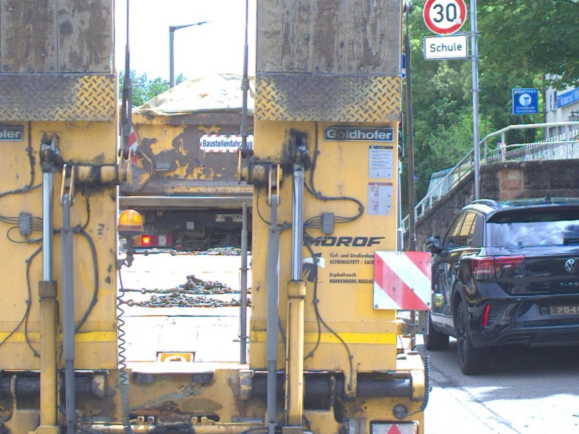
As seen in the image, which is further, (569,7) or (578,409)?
(569,7)

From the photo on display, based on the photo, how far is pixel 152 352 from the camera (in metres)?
8.78

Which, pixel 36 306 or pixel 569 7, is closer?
pixel 36 306

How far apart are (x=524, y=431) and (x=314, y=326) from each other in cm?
372

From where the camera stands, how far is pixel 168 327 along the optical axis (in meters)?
9.57

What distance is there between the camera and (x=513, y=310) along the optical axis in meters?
14.4

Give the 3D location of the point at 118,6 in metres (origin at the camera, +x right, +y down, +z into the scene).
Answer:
(-0.82, -1.01, 8.02)

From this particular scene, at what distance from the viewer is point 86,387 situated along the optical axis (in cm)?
824

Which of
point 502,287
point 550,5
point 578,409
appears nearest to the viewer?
point 578,409

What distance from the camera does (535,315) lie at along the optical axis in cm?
1446

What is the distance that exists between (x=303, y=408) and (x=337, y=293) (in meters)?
0.59

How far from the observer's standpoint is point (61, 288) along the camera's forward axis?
317 inches

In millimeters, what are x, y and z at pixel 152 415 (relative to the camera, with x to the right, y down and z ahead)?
(-690, 997, 8417)

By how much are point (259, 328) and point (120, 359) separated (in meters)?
1.46

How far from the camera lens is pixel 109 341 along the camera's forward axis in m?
8.26

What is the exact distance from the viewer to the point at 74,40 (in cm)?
804

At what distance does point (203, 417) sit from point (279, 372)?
0.58 m

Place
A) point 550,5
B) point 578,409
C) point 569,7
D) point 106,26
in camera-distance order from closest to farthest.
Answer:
point 106,26 → point 578,409 → point 550,5 → point 569,7

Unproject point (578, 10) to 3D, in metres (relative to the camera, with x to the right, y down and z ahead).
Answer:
(4.31, -3.06, 25.08)

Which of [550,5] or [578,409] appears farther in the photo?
[550,5]

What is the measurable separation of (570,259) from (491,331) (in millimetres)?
936

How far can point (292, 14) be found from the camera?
26.7 ft

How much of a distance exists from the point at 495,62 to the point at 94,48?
19.0m
